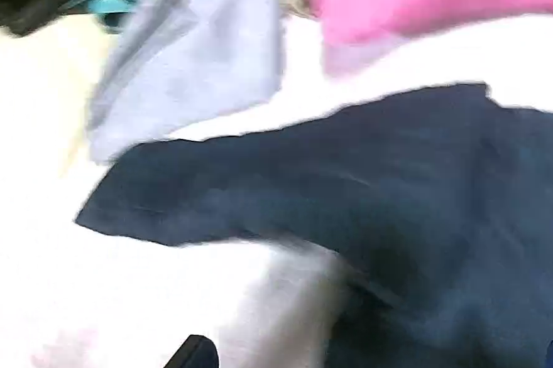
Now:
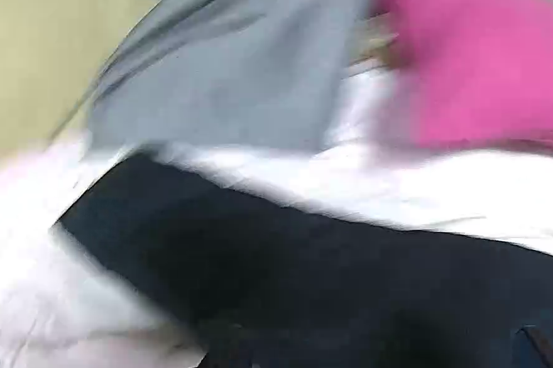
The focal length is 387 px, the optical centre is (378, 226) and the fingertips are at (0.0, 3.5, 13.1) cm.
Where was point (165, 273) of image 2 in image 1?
[174, 223]
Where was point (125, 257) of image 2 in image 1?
[138, 224]
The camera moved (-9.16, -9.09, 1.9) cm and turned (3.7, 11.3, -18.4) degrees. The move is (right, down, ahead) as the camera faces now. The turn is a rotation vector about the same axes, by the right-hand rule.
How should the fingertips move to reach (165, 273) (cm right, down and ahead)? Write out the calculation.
Match in image 1: (174, 223)
Lens distortion: too large to triangulate
Estimated depth ≈ 21.3 cm
Right of the camera ≈ -13.3 cm
Down from the camera ≈ 3.0 cm
Offset = (right, down, depth) − fingertips = (-13.3, 3.0, 21.3) − (0.0, 3.5, 13.1) = (-13.3, -0.5, 8.2) cm
Between the fingers? no
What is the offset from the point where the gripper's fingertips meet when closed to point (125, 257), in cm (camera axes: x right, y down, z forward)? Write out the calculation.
Match in image 1: (138, 224)
Lens distortion: too large to triangulate
Estimated depth ≈ 21.4 cm
Right of the camera ≈ -16.6 cm
Down from the camera ≈ 2.1 cm
Offset = (right, down, depth) − fingertips = (-16.6, 2.1, 21.4) − (0.0, 3.5, 13.1) = (-16.6, -1.4, 8.3) cm
Between the fingers? no
